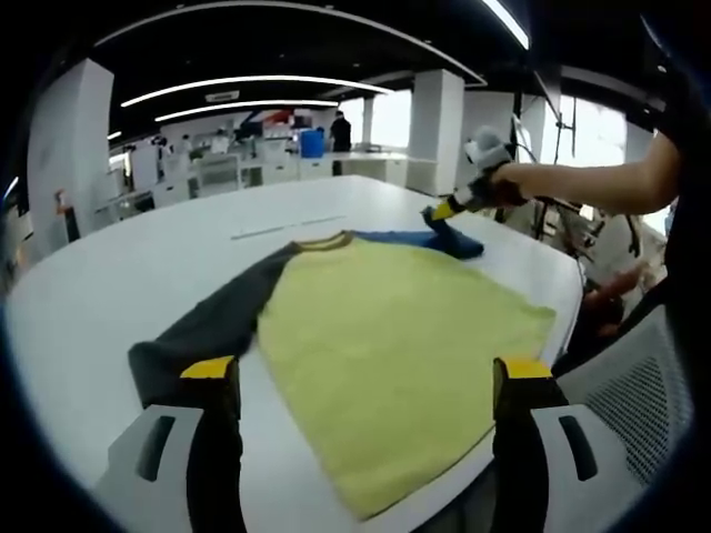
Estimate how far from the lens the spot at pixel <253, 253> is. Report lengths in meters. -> 0.423
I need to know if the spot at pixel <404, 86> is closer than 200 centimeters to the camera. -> No.
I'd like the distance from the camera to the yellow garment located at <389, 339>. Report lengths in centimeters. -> 25.8
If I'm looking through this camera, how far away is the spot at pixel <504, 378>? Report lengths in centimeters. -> 7.2
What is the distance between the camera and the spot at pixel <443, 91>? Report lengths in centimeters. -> 332.7
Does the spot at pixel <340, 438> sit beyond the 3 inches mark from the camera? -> Yes.
